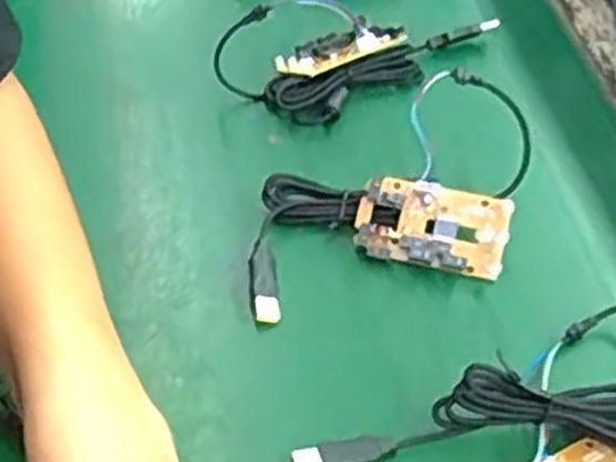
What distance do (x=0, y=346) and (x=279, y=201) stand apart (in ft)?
0.708

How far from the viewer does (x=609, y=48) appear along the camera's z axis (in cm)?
63.3

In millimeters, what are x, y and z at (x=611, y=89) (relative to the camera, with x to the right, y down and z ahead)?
(193, -91, 610)

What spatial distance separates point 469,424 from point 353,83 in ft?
0.850

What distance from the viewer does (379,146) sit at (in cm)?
56.7

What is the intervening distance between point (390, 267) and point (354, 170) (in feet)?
0.300

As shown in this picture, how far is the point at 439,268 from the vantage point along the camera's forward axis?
48.7 centimetres

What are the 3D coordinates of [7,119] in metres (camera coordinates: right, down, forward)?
(-0.134, -0.050, 0.375)

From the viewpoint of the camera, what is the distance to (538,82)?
2.019 ft

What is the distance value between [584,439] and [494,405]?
50mm

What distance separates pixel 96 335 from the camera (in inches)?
12.69

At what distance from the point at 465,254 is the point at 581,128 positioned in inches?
5.69

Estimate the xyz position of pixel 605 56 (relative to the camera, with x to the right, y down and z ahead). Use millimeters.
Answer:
(196, -116, 632)

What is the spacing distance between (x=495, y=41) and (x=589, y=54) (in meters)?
0.063

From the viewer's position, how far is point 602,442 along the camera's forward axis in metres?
0.420

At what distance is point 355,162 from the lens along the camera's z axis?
22.07 inches

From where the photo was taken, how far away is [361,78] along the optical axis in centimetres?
58.5

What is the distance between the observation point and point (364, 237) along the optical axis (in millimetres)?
493
